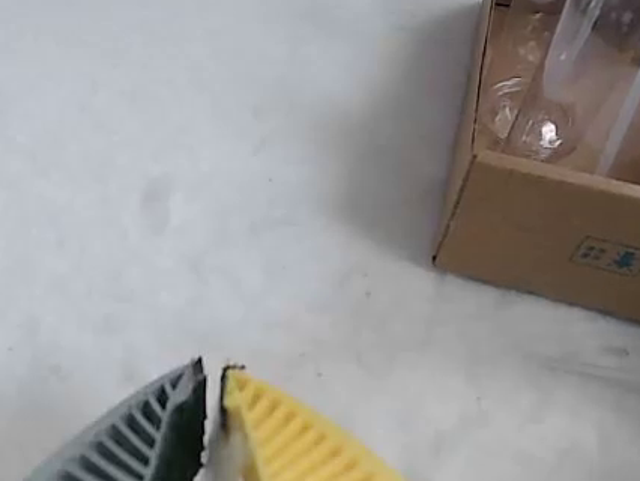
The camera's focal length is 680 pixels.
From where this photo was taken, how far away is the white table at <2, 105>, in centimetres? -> Somewhere near 26.1 cm.
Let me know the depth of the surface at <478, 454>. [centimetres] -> Approximately 18.9 cm.
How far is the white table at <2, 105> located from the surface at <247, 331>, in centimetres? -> My estimate is 14.3 cm.
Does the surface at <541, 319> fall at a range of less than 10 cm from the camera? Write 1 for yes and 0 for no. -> 0
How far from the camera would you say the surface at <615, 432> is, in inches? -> Depth: 7.7 in.
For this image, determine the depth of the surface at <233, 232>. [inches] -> 9.0 in.
